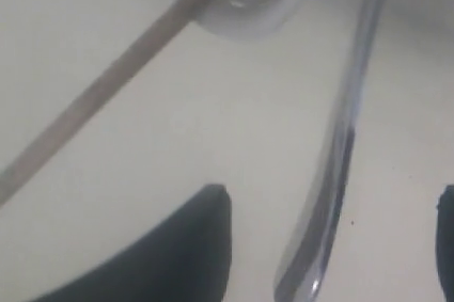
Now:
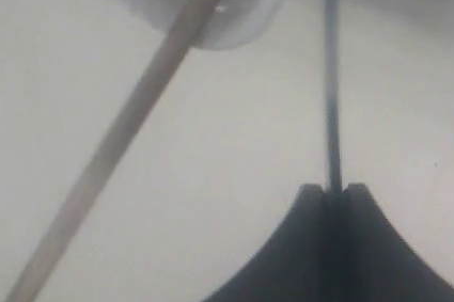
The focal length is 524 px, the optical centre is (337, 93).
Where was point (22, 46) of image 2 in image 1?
[29, 31]
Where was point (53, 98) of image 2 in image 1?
[52, 83]
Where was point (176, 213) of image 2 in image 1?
[156, 205]
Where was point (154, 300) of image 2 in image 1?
hidden
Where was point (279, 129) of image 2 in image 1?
[265, 128]
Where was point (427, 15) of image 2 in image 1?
[410, 32]
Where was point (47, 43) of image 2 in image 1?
[54, 30]
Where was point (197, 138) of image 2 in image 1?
[186, 131]
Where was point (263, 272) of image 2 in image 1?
on the gripper
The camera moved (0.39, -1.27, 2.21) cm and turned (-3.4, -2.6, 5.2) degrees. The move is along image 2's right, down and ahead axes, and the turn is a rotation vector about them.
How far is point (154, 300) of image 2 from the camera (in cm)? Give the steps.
Same point in image 1: hidden, so can't triangulate
Estimated depth ≈ 36.4 cm
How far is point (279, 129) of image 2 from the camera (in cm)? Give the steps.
Same point in image 1: (265, 128)
Lens distortion: small
With the camera's turn undone = (265, 128) rotated by (3.4, 2.6, -5.2) degrees = (291, 102)
Disparity in y = 102 − 129 = -27 px
Pixels from centre = 102 − 93 = 9 px
Depth = (focal length × move down − pixels from centre × move ahead) ÷ disparity = (524 × (-1.27) − 9 × 2.21) ÷ (-27) = (-665.48 − 19.89) ÷ (-27) = -685.37 ÷ (-27) = 25.4 cm
